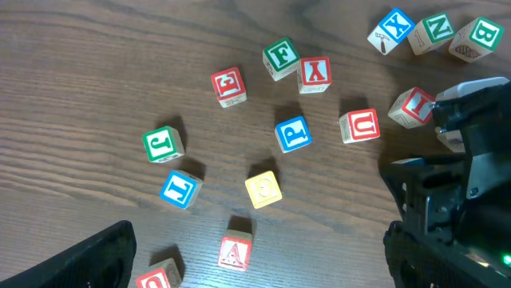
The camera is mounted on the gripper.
If the yellow cube @ 261,184 slides right in the image, does the sideways gap between it and the green-lettered cube @ 162,139 get smaller?
no
If the green-lettered cube @ 162,139 tows the yellow cube @ 261,184 behind it, which way is the pair heading in the image, right or left?
left
